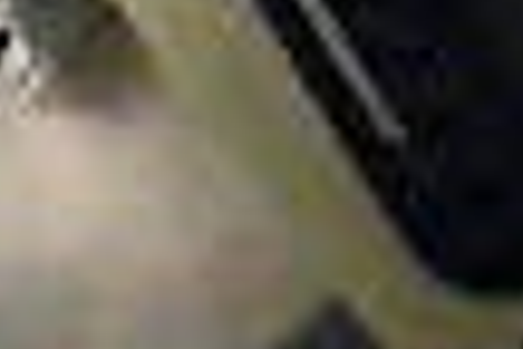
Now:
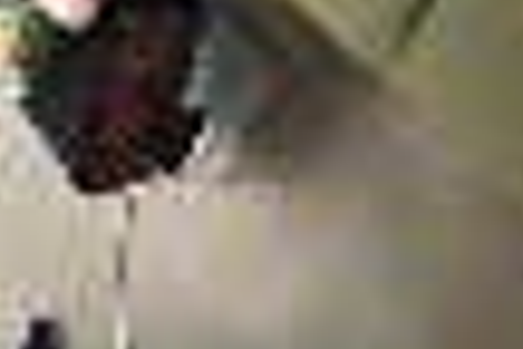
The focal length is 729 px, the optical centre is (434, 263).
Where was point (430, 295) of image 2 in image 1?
[214, 236]
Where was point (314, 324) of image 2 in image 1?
[106, 259]
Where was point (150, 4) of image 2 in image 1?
out of view
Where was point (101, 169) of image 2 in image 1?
out of view
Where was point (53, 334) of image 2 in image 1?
out of view
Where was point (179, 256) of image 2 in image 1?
out of view
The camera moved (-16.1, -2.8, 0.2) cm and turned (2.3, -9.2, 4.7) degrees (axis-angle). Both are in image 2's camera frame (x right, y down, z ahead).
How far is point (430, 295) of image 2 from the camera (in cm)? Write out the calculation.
Match in image 1: (214, 236)
Lens distortion: too large to triangulate
Depth by eye ≈ 118.9 cm
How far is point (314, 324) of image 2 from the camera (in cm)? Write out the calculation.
Match in image 1: (106, 259)
Lens distortion: too large to triangulate
Depth by eye ≈ 132.9 cm
